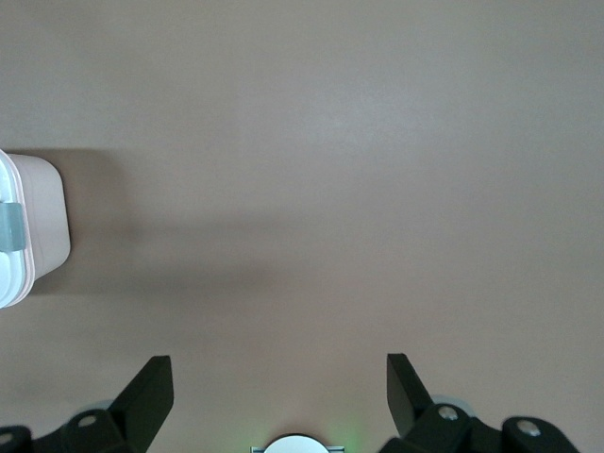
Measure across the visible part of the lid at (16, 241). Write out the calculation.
Physical size ≈ 18.9 cm
Opposite edges: (16, 169), (16, 302)
Size in pixels = 302 − 169 = 133 px
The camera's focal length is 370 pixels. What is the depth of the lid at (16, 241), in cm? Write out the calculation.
Depth = focal length × physical size / size in pixels = 370 × 18.9 / 133 = 52.6 cm
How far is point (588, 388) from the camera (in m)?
0.693
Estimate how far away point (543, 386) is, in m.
0.692
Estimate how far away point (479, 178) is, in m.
0.621
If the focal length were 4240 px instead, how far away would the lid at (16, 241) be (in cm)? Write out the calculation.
Depth = focal length × physical size / size in pixels = 4240 × 18.9 / 133 = 602.5 cm
